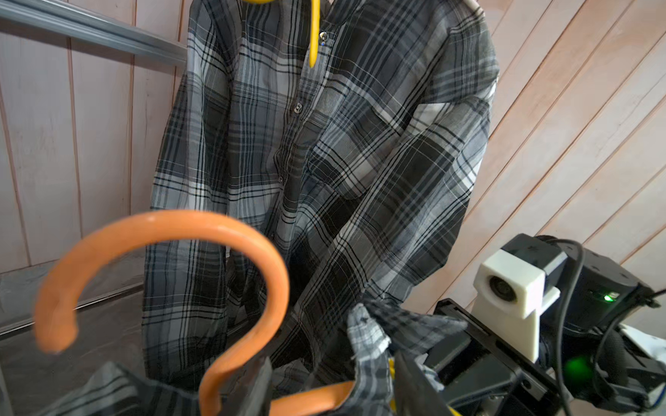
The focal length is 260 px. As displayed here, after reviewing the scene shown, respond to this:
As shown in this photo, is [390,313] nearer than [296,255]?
Yes

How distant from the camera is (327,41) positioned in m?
0.286

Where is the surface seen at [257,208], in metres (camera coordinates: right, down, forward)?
(-0.115, 0.001, 0.390)

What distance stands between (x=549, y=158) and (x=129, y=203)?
2.851ft

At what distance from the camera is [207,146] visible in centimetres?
32.5

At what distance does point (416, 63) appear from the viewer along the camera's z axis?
0.265 m

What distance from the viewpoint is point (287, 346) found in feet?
1.360

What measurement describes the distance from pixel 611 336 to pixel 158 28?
644 millimetres

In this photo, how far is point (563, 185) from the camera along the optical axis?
0.545 meters

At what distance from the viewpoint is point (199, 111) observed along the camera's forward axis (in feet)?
1.019

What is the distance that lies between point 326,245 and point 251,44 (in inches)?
10.44

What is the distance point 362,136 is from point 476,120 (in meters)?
0.122

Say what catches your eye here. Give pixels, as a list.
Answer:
- orange hanger (164, 236)

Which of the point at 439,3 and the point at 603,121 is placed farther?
the point at 603,121

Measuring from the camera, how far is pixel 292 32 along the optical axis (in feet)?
1.008

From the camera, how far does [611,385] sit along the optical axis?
0.214 meters

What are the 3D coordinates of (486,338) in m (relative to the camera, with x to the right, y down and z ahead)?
(0.122, 0.098, 0.200)

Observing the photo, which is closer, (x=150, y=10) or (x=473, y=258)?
(x=150, y=10)
